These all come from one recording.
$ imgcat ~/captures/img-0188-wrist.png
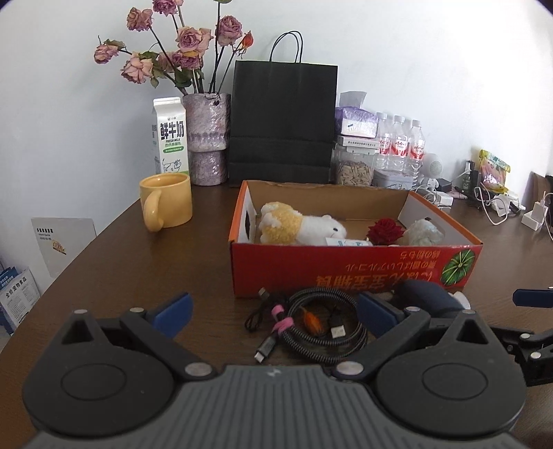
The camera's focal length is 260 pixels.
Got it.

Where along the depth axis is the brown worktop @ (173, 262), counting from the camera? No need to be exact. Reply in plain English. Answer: In this image, the depth of the brown worktop @ (173, 262) is roughly 33 centimeters.
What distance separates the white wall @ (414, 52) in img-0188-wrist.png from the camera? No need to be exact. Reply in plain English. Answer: Relative to the camera, the white wall @ (414, 52) in img-0188-wrist.png sits at a depth of 58 centimeters.
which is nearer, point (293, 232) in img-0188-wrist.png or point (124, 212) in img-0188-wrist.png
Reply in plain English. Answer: When point (293, 232) in img-0188-wrist.png and point (124, 212) in img-0188-wrist.png are compared by distance to the camera, the closer is point (293, 232) in img-0188-wrist.png.
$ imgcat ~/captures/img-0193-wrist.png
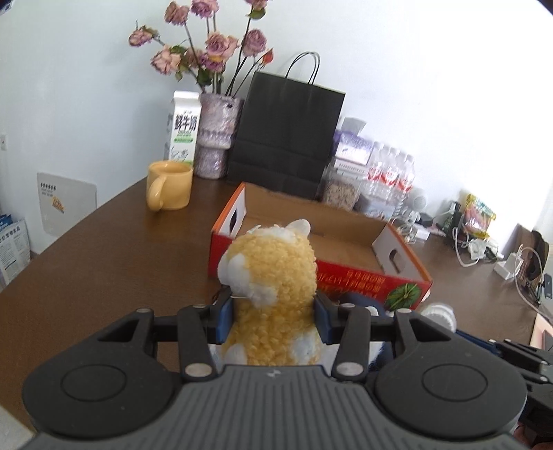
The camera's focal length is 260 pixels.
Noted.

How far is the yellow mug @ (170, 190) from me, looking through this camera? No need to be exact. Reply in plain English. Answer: Looking through the camera, the yellow mug @ (170, 190) is about 47 centimeters away.
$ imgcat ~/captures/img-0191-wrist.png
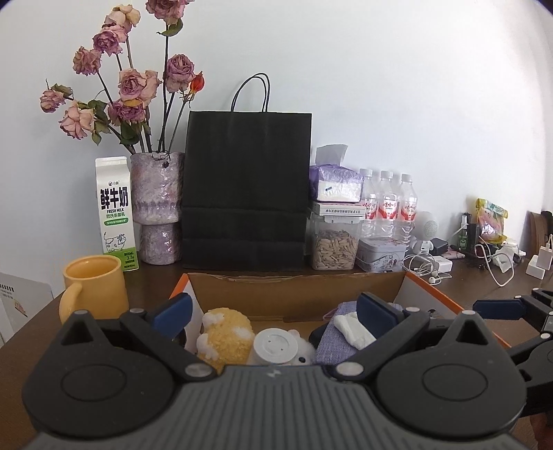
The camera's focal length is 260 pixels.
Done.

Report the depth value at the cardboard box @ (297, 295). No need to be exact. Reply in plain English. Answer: The range from the camera to the cardboard box @ (297, 295) is 35 centimeters.
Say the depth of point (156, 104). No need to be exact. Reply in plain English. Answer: The camera depth at point (156, 104) is 52 centimeters.
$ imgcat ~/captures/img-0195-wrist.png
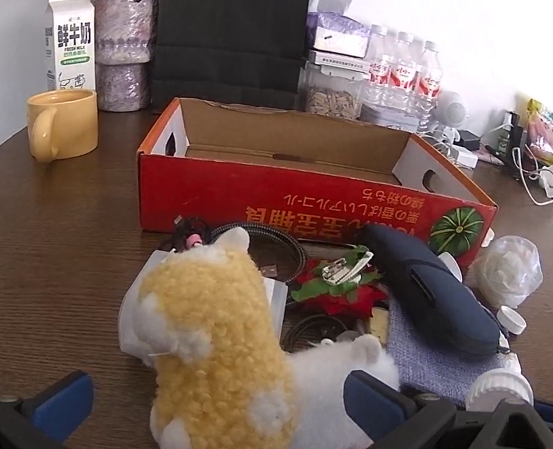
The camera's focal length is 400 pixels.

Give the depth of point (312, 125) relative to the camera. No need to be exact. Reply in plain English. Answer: Seen from the camera, point (312, 125) lies at a depth of 52 centimeters.
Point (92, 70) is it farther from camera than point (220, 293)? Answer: yep
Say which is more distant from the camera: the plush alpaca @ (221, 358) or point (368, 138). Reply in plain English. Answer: As for the plush alpaca @ (221, 358) and point (368, 138), the farther away is point (368, 138).
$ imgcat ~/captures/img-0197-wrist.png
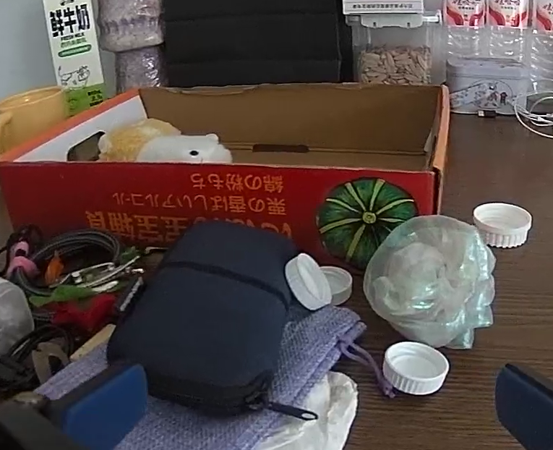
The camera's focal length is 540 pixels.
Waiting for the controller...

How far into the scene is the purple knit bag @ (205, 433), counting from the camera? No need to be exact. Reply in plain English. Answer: The camera sees the purple knit bag @ (205, 433) at a depth of 20 centimeters.
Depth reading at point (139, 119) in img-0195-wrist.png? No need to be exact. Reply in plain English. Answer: In camera coordinates, point (139, 119) in img-0195-wrist.png has a depth of 64 centimeters.
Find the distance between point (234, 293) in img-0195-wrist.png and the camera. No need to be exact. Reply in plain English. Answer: Measured from the camera, point (234, 293) in img-0195-wrist.png is 15 centimeters away.
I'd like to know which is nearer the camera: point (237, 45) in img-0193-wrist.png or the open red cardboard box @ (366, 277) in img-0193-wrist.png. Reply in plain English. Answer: Looking at point (237, 45) in img-0193-wrist.png and the open red cardboard box @ (366, 277) in img-0193-wrist.png, the camera sits closer to the open red cardboard box @ (366, 277) in img-0193-wrist.png.
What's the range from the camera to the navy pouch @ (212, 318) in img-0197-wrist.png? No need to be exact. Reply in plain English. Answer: The navy pouch @ (212, 318) in img-0197-wrist.png appears at a camera distance of 23 centimeters.
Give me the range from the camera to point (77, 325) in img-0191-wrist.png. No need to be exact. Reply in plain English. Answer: The z-distance from the camera to point (77, 325) in img-0191-wrist.png is 7 centimeters.
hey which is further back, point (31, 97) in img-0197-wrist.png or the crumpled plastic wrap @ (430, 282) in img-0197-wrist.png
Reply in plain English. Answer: Of point (31, 97) in img-0197-wrist.png and the crumpled plastic wrap @ (430, 282) in img-0197-wrist.png, the one with the larger depth is point (31, 97) in img-0197-wrist.png.
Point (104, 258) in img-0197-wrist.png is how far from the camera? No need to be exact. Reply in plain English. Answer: Point (104, 258) in img-0197-wrist.png appears at a camera distance of 36 centimeters.
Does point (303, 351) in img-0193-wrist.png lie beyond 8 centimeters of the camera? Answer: yep
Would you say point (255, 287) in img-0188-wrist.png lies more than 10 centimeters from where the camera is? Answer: yep
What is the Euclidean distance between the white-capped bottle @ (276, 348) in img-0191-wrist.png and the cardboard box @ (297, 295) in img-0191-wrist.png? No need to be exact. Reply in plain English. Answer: The white-capped bottle @ (276, 348) in img-0191-wrist.png and the cardboard box @ (297, 295) in img-0191-wrist.png sit about 14 centimeters from each other.
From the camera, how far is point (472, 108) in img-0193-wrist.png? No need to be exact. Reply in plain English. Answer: Relative to the camera, point (472, 108) in img-0193-wrist.png sits at a depth of 66 centimeters.
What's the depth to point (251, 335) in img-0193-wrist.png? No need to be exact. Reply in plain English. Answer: From the lens, point (251, 335) in img-0193-wrist.png is about 12 centimeters away.
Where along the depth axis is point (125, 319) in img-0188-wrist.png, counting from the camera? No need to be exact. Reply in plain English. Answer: The camera sees point (125, 319) in img-0188-wrist.png at a depth of 8 centimeters.
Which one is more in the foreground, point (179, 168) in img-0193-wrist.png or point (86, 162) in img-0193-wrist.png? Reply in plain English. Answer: The nearer to the camera, of point (179, 168) in img-0193-wrist.png and point (86, 162) in img-0193-wrist.png, is point (179, 168) in img-0193-wrist.png.
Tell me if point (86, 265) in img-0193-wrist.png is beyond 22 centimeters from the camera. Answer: yep
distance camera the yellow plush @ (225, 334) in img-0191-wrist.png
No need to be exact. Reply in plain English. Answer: The estimated depth of the yellow plush @ (225, 334) in img-0191-wrist.png from the camera is 22 centimeters.
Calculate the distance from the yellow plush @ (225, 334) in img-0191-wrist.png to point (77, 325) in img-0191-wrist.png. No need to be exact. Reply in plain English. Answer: The yellow plush @ (225, 334) in img-0191-wrist.png and point (77, 325) in img-0191-wrist.png are 17 centimeters apart.
